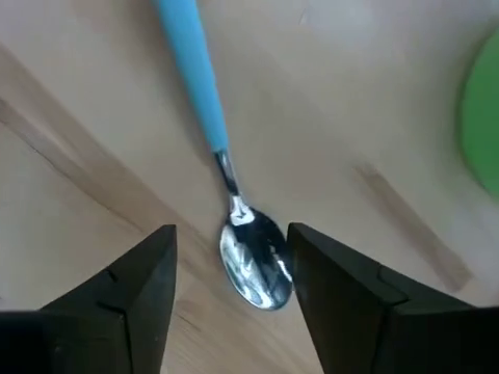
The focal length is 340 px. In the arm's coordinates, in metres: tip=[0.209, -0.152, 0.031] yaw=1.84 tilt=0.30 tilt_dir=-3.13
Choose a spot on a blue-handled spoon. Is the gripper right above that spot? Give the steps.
Blue-handled spoon: at (225, 182)
Spot straight below the gripper: (223, 221)
Offset right in the picture ≈ 0.001 m
Offset up in the picture ≈ 0.017 m
Picture right, in the arm's axes = (cos(yaw), sin(yaw)) = (cos(1.84), sin(1.84)) = (-0.266, 0.964)
Picture up, in the arm's axes = (-sin(yaw), cos(yaw)) = (-0.964, -0.266)
Move = offset right × picture right + offset up × picture up = 0.001 × (-0.266, 0.964) + 0.017 × (-0.964, -0.266) = (-0.017, -0.004) m
New position = tip + move = (0.209, -0.152) + (-0.017, -0.004) = (0.192, -0.156) m
Distance to move = √((-0.017)² + (-0.004)²) = 0.017 m
Lined up (within 0.02 m)? 0.017 < 0.02, so yes
